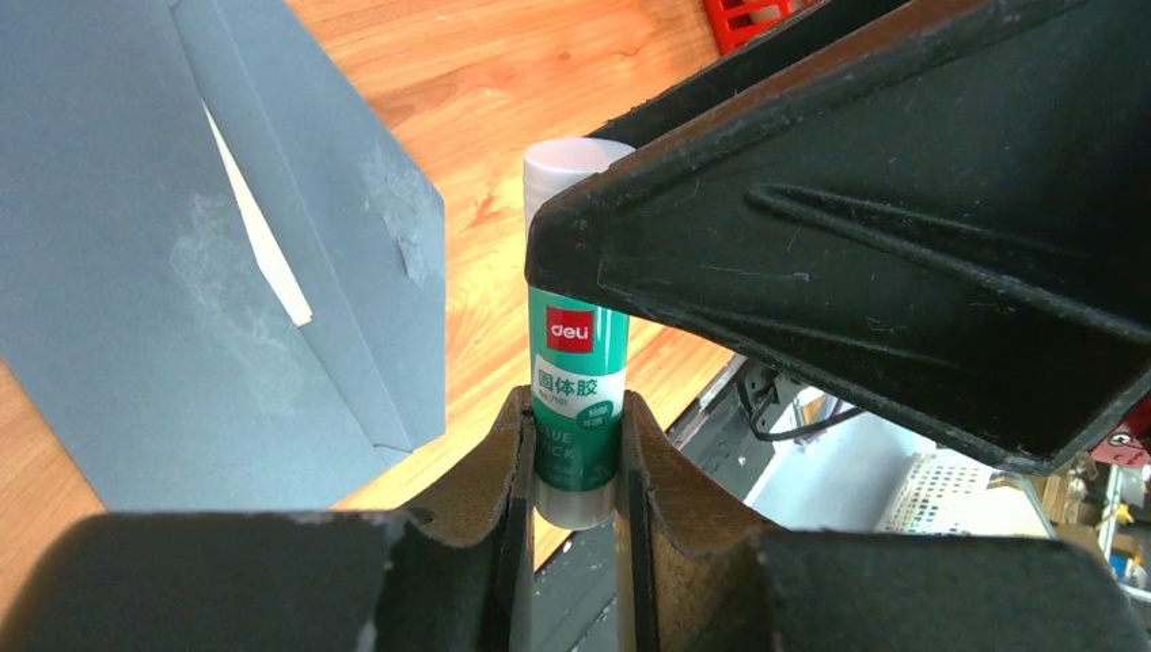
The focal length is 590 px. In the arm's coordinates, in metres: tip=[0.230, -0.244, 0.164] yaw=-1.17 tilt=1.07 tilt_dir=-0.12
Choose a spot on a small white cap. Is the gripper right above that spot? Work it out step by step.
Small white cap: at (565, 159)
Spot straight below the gripper: (580, 400)
Error right in the image: about -0.038 m
Error up in the image: about 0.046 m
Image right, in the arm's axes = (cos(yaw), sin(yaw)) = (cos(-1.17), sin(-1.17)) = (0.390, -0.921)
Image up, in the arm's axes = (-sin(yaw), cos(yaw)) = (0.921, 0.390)
Move = error right * image right + error up * image up = -0.038 * (0.390, -0.921) + 0.046 * (0.921, 0.390) = (0.028, 0.053) m
New position = tip + move = (0.230, -0.244) + (0.028, 0.053) = (0.258, -0.191) m
Length of the move = sqrt(0.028^2 + 0.053^2) = 0.060 m
Lined up (within 0.02 m)? 0.060 >= 0.02, so no
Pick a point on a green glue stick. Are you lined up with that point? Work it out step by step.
Green glue stick: at (577, 332)
Spot straight below the gripper: (580, 400)
Error right in the image: about -0.030 m
Error up in the image: about 0.018 m
Image right, in the arm's axes = (cos(yaw), sin(yaw)) = (cos(-1.17), sin(-1.17)) = (0.390, -0.921)
Image up, in the arm's axes = (-sin(yaw), cos(yaw)) = (0.921, 0.390)
Move = error right * image right + error up * image up = -0.030 * (0.390, -0.921) + 0.018 * (0.921, 0.390) = (0.005, 0.035) m
New position = tip + move = (0.230, -0.244) + (0.005, 0.035) = (0.235, -0.209) m
Length of the move = sqrt(0.005^2 + 0.035^2) = 0.035 m
Lined up (within 0.02 m)? 0.035 >= 0.02, so no
